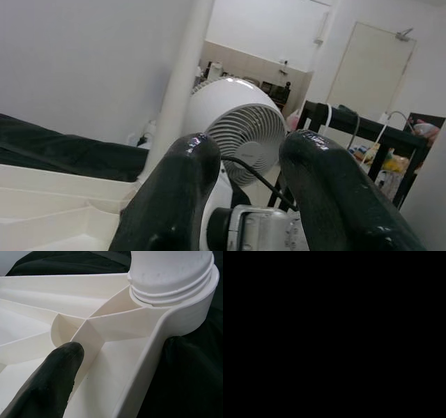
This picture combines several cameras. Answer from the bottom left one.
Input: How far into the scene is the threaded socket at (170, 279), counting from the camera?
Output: The threaded socket at (170, 279) sits about 7.6 cm away.
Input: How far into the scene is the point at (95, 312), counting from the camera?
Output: The point at (95, 312) sits about 13.2 cm away.
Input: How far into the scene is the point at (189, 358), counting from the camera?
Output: The point at (189, 358) sits about 7.4 cm away.
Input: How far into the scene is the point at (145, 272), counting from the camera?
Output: The point at (145, 272) sits about 8.3 cm away.
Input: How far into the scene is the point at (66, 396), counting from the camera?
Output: The point at (66, 396) sits about 7.2 cm away.
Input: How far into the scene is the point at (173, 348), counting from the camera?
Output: The point at (173, 348) sits about 8.2 cm away.
